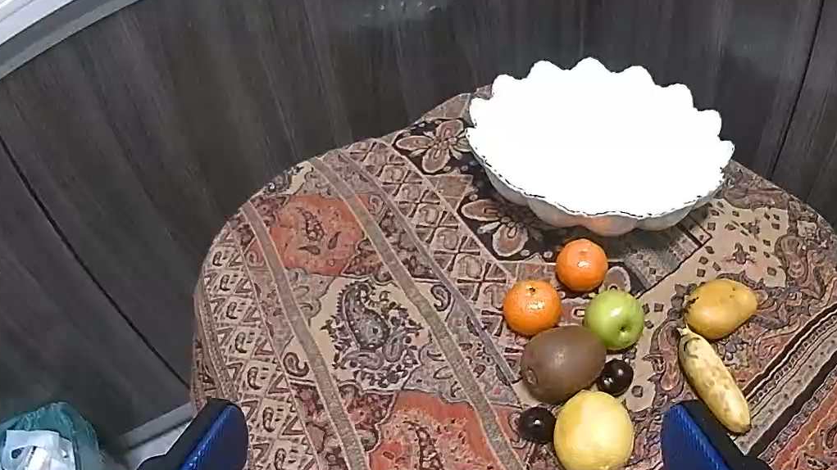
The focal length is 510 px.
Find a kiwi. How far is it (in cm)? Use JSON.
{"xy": [561, 363], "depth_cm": 34.5}
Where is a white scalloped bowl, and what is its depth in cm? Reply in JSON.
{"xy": [597, 150], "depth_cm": 56.8}
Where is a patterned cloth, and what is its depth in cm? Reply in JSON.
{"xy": [395, 440], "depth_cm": 35.6}
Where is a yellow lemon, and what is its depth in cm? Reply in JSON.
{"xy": [593, 434], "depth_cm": 30.2}
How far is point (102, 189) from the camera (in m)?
0.511
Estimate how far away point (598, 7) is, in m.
0.707
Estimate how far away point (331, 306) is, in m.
0.446
